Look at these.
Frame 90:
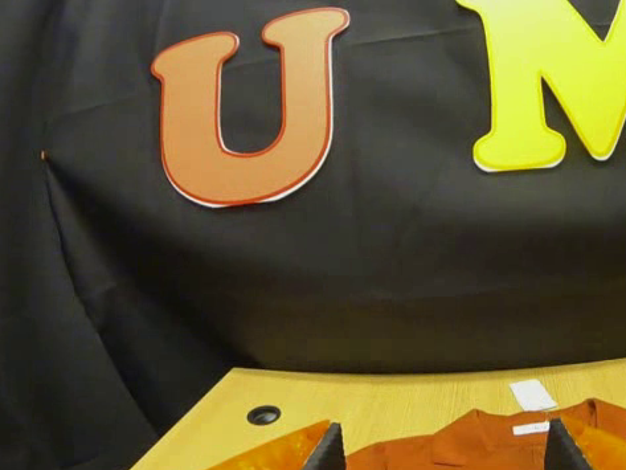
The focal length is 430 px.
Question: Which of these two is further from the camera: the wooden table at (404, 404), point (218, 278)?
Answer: Point (218, 278).

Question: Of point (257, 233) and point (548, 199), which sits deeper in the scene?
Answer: Point (257, 233).

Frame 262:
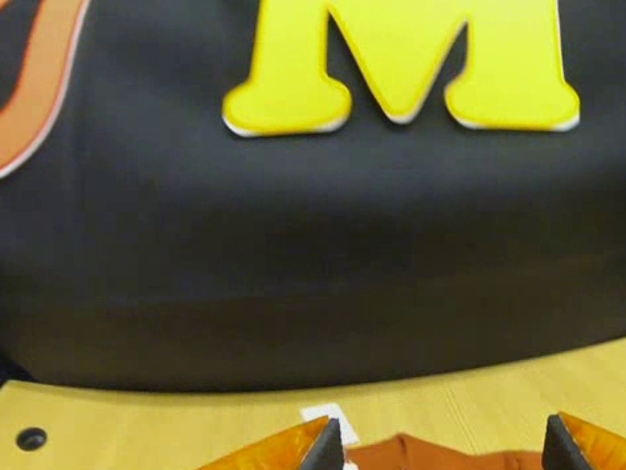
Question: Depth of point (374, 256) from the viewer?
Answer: Approximately 16.4 inches.

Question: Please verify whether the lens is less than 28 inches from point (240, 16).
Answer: Yes.

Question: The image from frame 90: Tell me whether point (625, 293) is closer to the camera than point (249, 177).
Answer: Yes.

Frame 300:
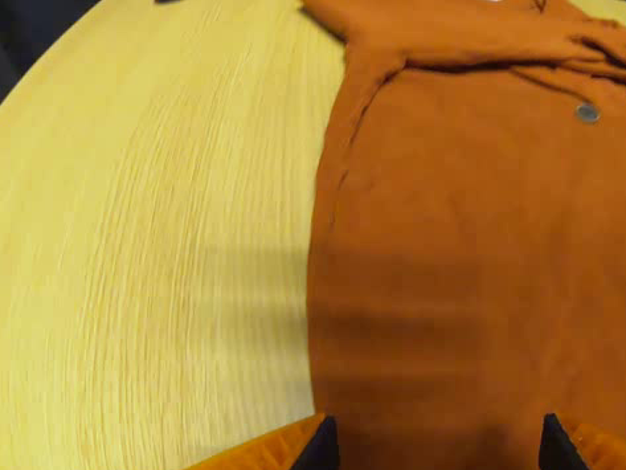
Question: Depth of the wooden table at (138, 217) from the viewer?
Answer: Approximately 9.0 inches.

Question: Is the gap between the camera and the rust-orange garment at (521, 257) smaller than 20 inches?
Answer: Yes.

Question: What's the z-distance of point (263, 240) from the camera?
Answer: Approximately 8.5 inches.

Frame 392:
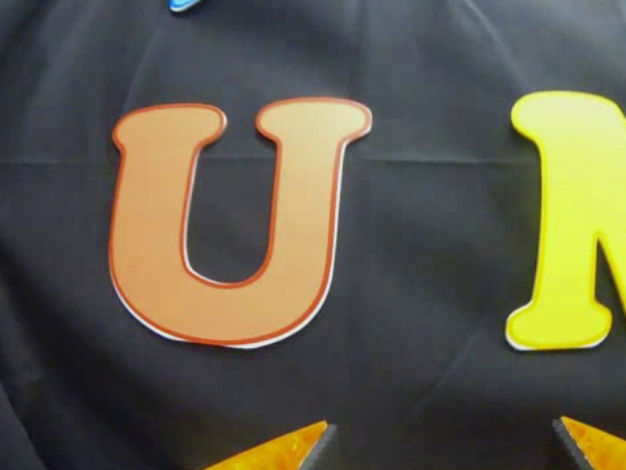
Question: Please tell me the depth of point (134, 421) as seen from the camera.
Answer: Approximately 18.3 inches.

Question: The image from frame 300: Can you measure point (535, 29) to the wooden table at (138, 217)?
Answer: Approximately 14.8 inches.

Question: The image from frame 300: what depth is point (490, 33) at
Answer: Approximately 12.3 inches.

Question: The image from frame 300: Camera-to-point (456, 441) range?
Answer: Approximately 5.8 inches.

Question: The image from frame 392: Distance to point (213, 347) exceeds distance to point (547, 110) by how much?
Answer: Approximately 2.3 inches.

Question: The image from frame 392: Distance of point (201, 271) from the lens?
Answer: Approximately 17.2 inches.

